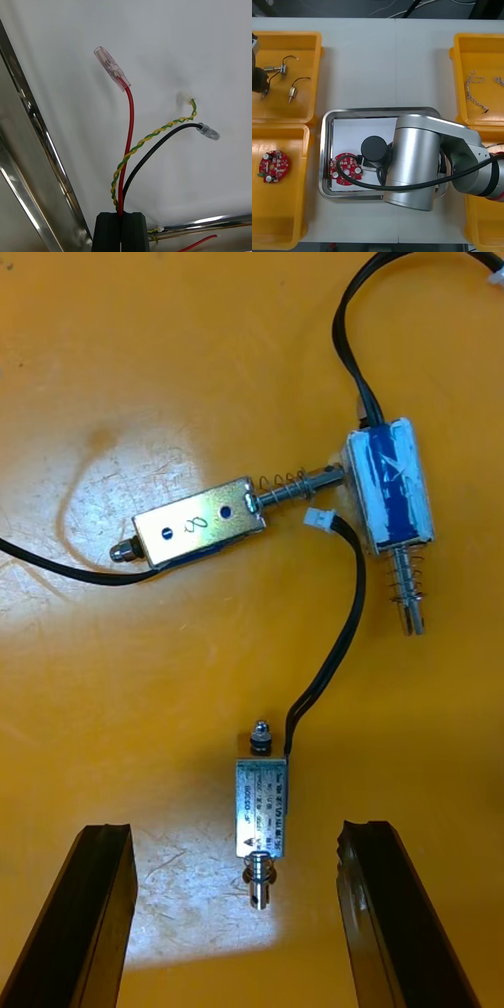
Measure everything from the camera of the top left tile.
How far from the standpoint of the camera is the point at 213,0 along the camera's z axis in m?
0.110

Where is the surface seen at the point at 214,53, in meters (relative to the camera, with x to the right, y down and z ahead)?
(0.054, -0.044, 0.124)

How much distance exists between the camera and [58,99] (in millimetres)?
134

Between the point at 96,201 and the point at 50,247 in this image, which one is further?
the point at 96,201

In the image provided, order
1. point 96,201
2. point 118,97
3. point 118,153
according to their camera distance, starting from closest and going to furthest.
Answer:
point 118,97 → point 118,153 → point 96,201

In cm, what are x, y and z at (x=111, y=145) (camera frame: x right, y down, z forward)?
(-1.1, 1.4, 15.3)

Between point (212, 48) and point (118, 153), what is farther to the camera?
point (118, 153)

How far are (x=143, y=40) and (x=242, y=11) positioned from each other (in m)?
0.057

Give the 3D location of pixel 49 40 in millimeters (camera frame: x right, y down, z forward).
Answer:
(-44, -49, 116)

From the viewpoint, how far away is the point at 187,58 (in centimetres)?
12.5

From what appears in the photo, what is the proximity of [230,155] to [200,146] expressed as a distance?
27 millimetres

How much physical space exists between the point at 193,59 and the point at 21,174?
4.99 inches

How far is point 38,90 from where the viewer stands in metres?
0.130

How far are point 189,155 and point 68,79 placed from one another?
4.11 inches

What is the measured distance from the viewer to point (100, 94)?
13.3cm

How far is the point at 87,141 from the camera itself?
150 millimetres

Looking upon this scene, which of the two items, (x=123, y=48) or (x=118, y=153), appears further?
(x=118, y=153)

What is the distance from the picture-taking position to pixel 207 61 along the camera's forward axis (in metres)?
0.126

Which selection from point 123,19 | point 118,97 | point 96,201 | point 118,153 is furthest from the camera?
point 96,201

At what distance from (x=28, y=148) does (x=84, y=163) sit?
0.043 metres

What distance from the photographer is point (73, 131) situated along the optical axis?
0.146 metres

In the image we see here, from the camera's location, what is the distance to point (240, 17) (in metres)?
0.115

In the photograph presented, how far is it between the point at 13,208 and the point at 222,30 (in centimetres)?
21.4
